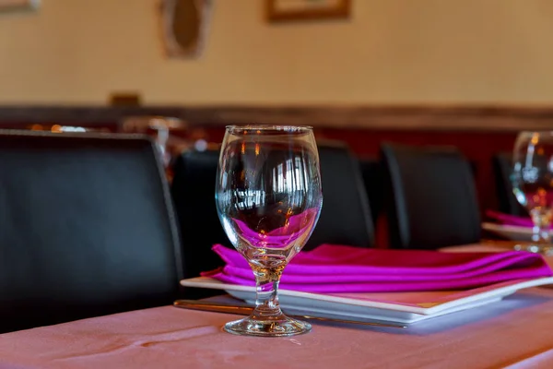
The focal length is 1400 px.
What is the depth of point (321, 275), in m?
1.209
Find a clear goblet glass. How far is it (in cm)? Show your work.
Position in the image: (267, 210)
Opposite edges: (267, 334), (269, 125)
Span in pixels = sqrt((269 - 267)^2 + (334 - 125)^2) = 209 px
Actual span ≈ 16.5 cm
Depth = focal length * actual span / span in pixels = 1400 * 16.5 / 209 = 110.5 cm
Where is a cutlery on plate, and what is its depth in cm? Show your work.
Position in the image: (249, 311)
Opposite edges: (173, 303), (405, 326)
Span in pixels = sqrt((405 - 173)^2 + (326 - 303)^2) = 233 px
Actual span ≈ 20.0 cm
Depth = focal length * actual span / span in pixels = 1400 * 20.0 / 233 = 120.2 cm
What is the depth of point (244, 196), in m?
1.104
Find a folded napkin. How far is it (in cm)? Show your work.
Position in the image: (510, 219)
Opposite edges: (486, 214), (533, 224)
Span in pixels = sqrt((533 - 486)^2 + (224 - 214)^2) = 48 px
Actual span ≈ 6.2 cm
Depth = focal length * actual span / span in pixels = 1400 * 6.2 / 48 = 180.8 cm
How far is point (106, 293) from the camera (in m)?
1.373
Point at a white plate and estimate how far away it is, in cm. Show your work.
Position in the image: (511, 232)
Opposite edges: (482, 227), (552, 234)
Span in pixels = sqrt((552 - 482)^2 + (234 - 227)^2) = 70 px
Actual span ≈ 8.7 cm
Depth = focal length * actual span / span in pixels = 1400 * 8.7 / 70 = 174.0 cm
